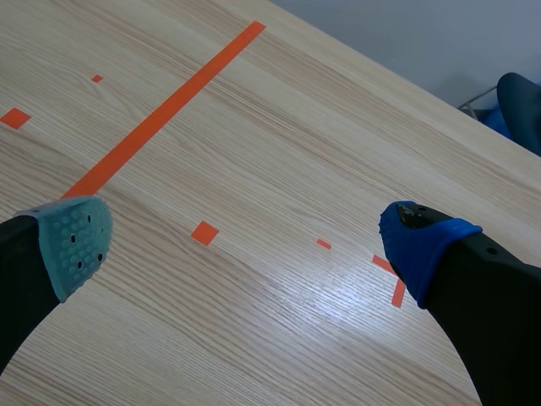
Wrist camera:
**I'm curious how wide the small tape square @ (x=203, y=233) is. Use centimetres. A rough figure will do. Format: JSON**
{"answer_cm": 2}

**Need depth of the small tape square @ (x=203, y=233) from the camera. Use centimetres. A rough figure will do. Format: JSON**
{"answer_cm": 31}

